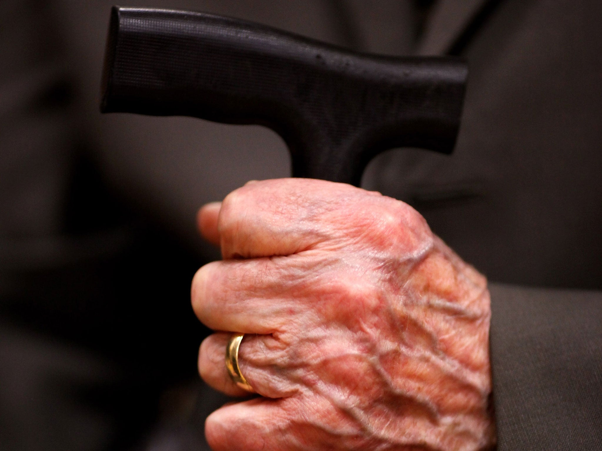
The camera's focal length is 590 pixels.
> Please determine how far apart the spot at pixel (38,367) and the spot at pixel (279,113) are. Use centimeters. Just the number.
16.7
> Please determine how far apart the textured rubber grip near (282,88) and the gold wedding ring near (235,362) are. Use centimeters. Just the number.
9.8
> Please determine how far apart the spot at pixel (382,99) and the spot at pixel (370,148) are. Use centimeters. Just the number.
1.9
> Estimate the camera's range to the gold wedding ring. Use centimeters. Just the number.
20.6
